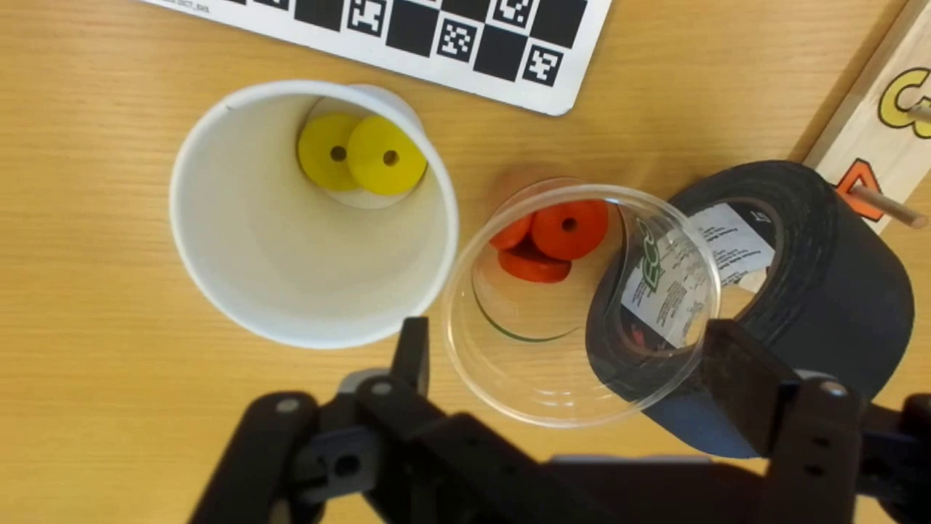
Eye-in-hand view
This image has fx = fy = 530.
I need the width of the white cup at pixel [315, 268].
8.6 cm
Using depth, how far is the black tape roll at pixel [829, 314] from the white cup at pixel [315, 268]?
18.9 cm
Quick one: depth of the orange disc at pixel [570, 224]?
26.0 cm
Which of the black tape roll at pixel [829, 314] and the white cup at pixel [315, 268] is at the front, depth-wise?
the black tape roll
